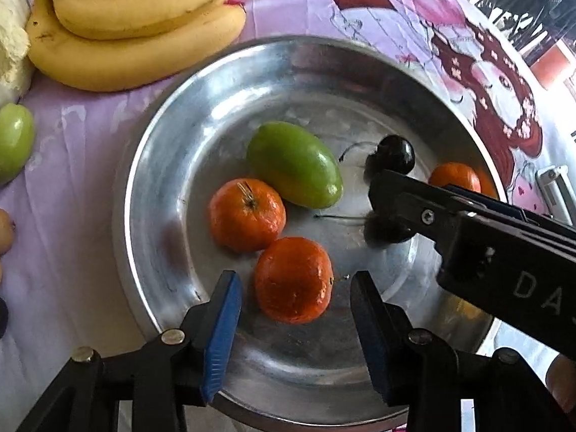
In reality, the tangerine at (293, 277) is 0.03 metres wide.
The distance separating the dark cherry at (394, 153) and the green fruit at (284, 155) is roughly 0.08 metres.
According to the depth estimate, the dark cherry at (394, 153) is 0.19 metres from the camera.
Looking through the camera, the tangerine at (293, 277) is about 0.13 metres away.
